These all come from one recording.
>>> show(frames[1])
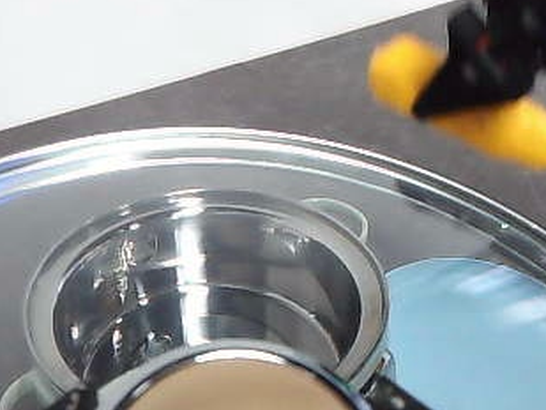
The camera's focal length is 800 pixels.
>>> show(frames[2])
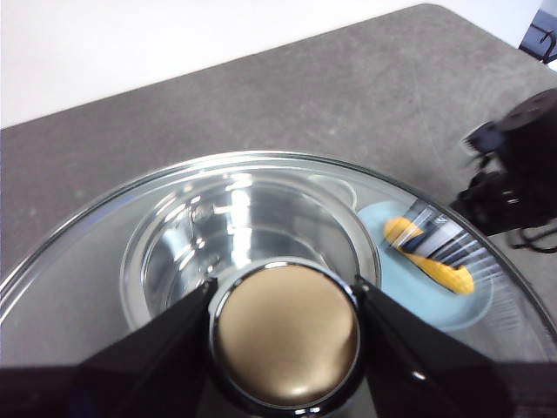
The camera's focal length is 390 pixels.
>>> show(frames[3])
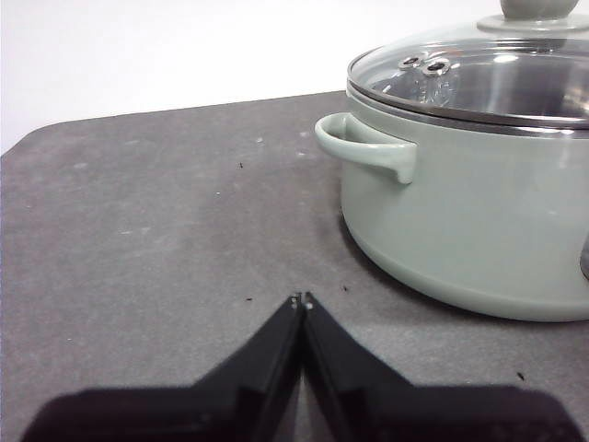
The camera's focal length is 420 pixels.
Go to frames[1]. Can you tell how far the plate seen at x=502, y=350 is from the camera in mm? 645 millimeters
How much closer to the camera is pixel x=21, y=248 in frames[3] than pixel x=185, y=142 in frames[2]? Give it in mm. 273 millimeters
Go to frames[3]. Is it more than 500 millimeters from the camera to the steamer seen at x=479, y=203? No
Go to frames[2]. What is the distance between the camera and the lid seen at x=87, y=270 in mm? 196 millimeters
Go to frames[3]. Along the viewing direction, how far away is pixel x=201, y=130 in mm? 634 millimeters
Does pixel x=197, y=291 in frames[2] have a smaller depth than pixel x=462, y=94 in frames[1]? Yes
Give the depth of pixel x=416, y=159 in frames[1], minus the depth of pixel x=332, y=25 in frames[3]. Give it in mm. 154 millimeters
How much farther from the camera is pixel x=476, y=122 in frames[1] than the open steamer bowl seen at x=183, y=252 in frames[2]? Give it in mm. 274 millimeters
